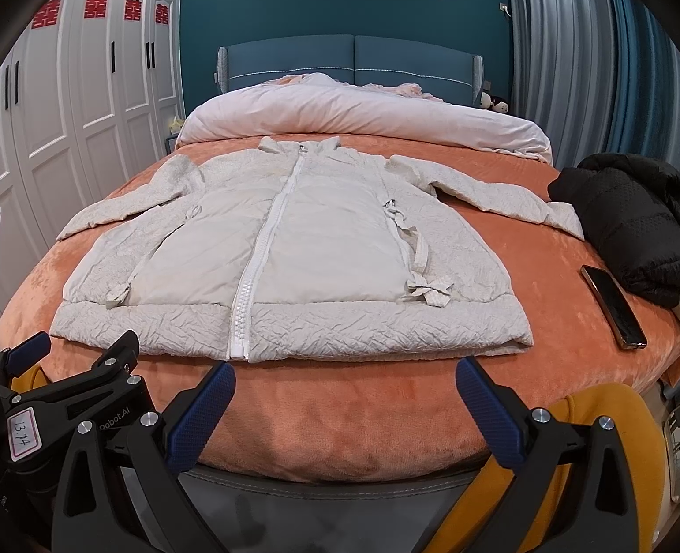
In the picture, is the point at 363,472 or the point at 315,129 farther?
the point at 315,129

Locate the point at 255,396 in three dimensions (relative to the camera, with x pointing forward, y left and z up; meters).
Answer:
(0.192, 0.066, -0.093)

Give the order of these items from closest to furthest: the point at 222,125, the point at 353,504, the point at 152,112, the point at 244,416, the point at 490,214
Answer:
the point at 353,504 → the point at 244,416 → the point at 490,214 → the point at 222,125 → the point at 152,112

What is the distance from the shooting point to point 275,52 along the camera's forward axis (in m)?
1.469

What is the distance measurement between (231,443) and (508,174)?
37.03 inches

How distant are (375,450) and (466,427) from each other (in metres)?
0.071

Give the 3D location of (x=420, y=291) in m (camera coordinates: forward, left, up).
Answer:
(0.214, -0.064, -0.012)

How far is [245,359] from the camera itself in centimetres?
19.3

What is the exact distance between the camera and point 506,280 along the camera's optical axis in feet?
0.779

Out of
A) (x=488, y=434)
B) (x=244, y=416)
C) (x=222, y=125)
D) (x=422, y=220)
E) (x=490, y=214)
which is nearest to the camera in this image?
(x=488, y=434)

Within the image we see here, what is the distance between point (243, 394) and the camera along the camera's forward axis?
0.633 feet

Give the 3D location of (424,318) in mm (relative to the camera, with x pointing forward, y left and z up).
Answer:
(193, -62, -30)

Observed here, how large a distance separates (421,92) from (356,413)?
2077 mm

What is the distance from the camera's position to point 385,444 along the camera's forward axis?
6.53 inches

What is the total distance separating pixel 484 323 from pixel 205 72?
258.0 centimetres

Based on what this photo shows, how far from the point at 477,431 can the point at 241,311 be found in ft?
0.685

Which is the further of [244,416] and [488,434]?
[244,416]

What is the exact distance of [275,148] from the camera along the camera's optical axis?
2.080ft

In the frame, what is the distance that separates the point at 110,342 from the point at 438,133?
3.880 feet

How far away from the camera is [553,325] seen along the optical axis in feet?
0.773

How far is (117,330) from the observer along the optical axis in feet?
0.617

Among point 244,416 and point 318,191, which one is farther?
point 318,191

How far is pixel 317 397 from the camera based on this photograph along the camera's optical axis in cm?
19.5
